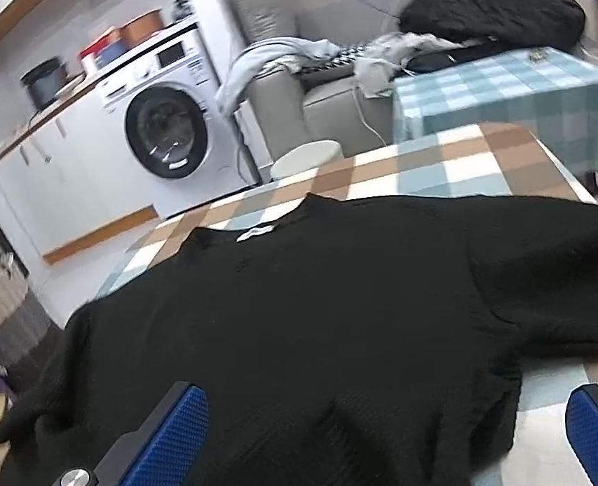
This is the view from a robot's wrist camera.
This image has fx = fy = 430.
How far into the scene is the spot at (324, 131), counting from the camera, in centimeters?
The depth is 210.8 cm.

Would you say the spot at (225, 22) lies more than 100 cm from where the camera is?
yes

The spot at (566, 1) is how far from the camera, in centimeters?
It's roughly 160.1 cm from the lens.

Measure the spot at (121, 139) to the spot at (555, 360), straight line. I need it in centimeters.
Roughly 291.6 cm in a straight line.

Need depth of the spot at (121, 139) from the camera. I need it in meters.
The depth is 2.695 m.

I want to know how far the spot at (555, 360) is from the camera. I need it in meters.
Maybe 0.250 m.

